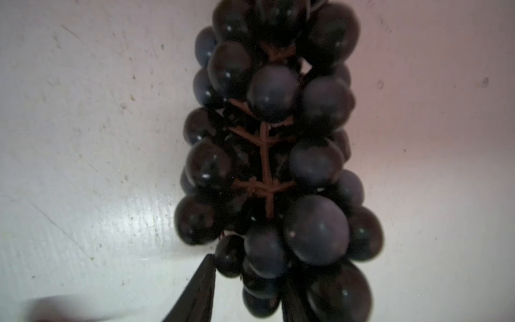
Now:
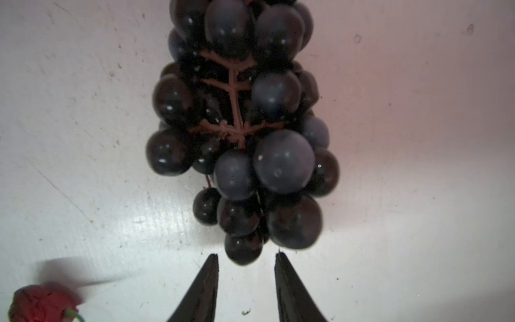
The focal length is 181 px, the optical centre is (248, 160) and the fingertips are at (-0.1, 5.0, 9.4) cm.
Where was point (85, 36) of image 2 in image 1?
[96, 63]
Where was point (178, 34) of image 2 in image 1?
[210, 81]
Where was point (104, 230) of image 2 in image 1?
[106, 268]
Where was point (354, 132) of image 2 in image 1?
[368, 175]
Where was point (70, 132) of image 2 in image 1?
[73, 166]
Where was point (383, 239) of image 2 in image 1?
[386, 276]
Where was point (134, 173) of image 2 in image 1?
[142, 210]
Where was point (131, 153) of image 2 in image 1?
[140, 189]
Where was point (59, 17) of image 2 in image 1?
[66, 41]
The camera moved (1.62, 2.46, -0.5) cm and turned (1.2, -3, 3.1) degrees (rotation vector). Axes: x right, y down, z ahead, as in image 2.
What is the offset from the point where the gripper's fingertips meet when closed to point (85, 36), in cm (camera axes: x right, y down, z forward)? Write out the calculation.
Match in image 1: (96, 63)
Lens distortion: small
Without the rotation = (96, 63) rotated by (-1.2, 3, -3.1) degrees = (108, 79)
Disparity in y = 79 − 36 = 43 px
Pixels from centre = 79 − 160 = -81 px
Depth = (focal length × move down − pixels from centre × move ahead) / disparity = (181 × 2.46 − (-81) × (-0.5)) / 43 = (445.26 − 40.5) / 43 = 404.76 / 43 = 9.4 cm
Right of the camera ≈ -8.4 cm
Down from the camera ≈ -6.1 cm
Offset = (right, down, depth) − fingertips = (-8.4, -6.1, 9.4) − (-0.1, 5.0, 9.4) = (-8.3, -11.1, 0.0) cm
Between the fingers? no
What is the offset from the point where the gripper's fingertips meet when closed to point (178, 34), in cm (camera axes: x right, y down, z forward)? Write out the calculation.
Match in image 1: (210, 81)
Lens distortion: small
Without the rotation = (210, 81) rotated by (-1.2, 3, -3.1) degrees = (216, 88)
Disparity in y = 88 − 34 = 54 px
Pixels from centre = 88 − 160 = -72 px
Depth = (focal length × move down − pixels from centre × move ahead) / disparity = (181 × 2.46 − (-72) × (-0.5)) / 54 = (445.26 − 36) / 54 = 409.26 / 54 = 7.6 cm
Right of the camera ≈ -2.9 cm
Down from the camera ≈ -4.9 cm
Offset = (right, down, depth) − fingertips = (-2.9, -4.9, 7.6) − (-0.1, 5.0, 9.4) = (-2.8, -9.9, -1.8) cm
Between the fingers? no
